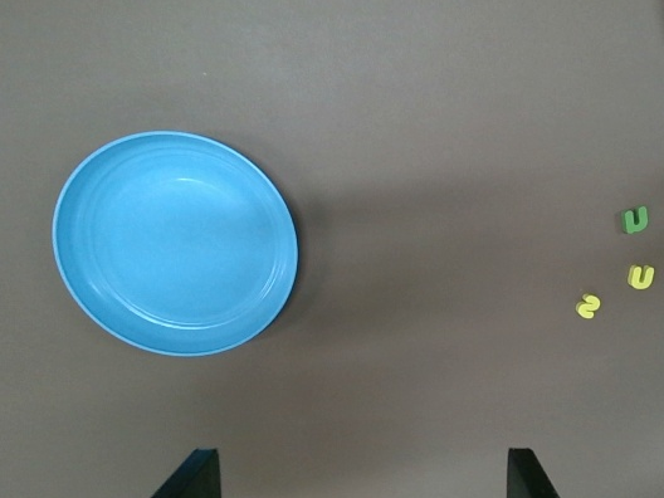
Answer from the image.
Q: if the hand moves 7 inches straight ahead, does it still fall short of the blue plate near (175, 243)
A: Yes.
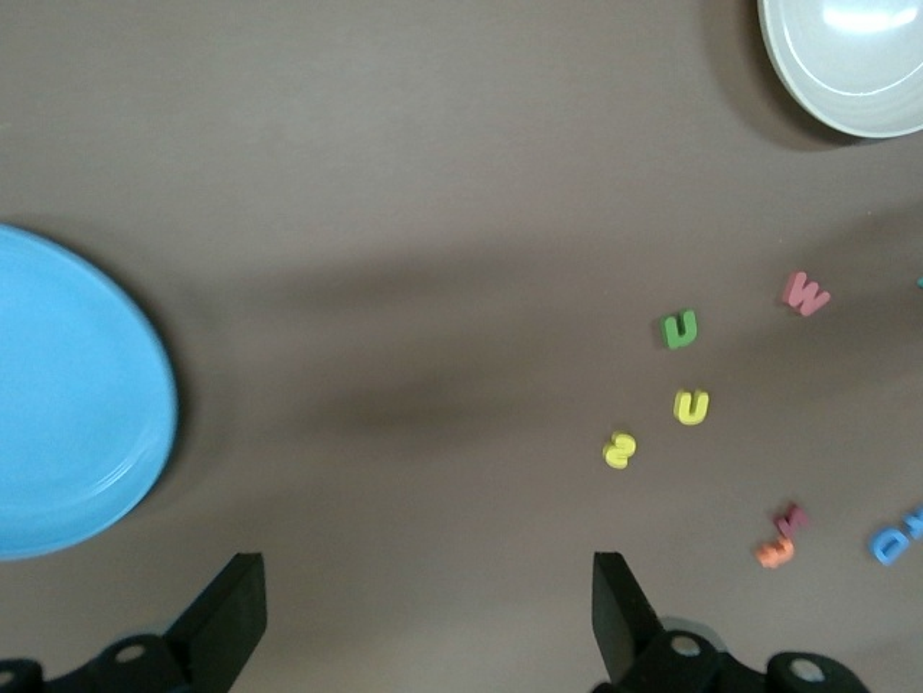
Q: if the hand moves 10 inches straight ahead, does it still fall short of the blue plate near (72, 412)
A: No.
